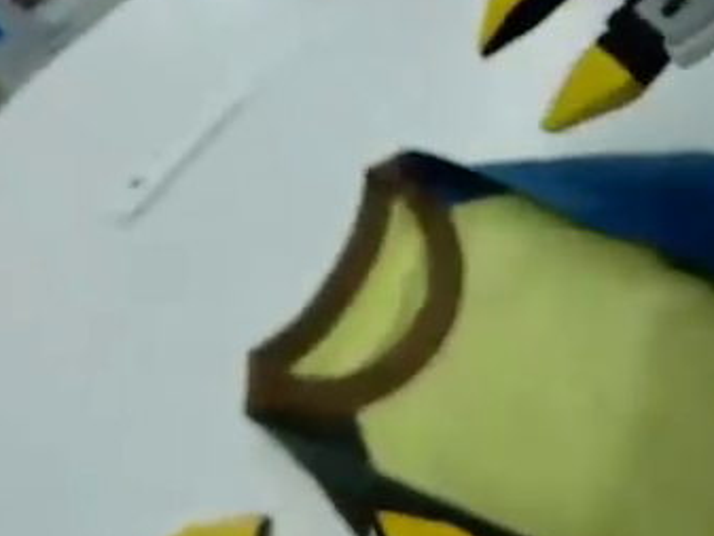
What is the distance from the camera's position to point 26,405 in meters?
0.220

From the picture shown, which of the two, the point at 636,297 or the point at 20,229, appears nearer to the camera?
the point at 636,297

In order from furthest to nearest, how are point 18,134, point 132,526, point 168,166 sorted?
point 18,134, point 168,166, point 132,526

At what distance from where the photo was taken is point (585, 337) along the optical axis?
18.3 cm

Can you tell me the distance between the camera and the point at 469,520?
0.147 meters

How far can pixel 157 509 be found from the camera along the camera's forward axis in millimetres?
173

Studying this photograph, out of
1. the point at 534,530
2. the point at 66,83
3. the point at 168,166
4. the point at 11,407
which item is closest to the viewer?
the point at 534,530

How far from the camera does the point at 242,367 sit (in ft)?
0.687

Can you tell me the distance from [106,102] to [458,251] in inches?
16.61

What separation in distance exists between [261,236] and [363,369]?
10.4 cm

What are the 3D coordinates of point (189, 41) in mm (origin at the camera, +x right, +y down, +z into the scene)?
(-189, -277, 463)

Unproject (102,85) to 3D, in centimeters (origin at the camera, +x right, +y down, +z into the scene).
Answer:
(-30.2, -23.6, 46.0)

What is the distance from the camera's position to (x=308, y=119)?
0.311 meters

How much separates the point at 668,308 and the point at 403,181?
15.5 centimetres

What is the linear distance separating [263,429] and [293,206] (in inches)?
5.21

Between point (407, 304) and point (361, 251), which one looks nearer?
point (407, 304)

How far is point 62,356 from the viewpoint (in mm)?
236

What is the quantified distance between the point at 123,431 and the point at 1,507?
114mm

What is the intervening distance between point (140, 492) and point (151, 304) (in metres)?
0.109

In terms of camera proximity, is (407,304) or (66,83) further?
(66,83)

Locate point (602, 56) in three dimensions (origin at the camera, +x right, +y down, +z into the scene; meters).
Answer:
(0.097, -0.086, 0.144)

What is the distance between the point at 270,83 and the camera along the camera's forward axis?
0.353 m

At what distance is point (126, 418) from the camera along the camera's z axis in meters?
0.204
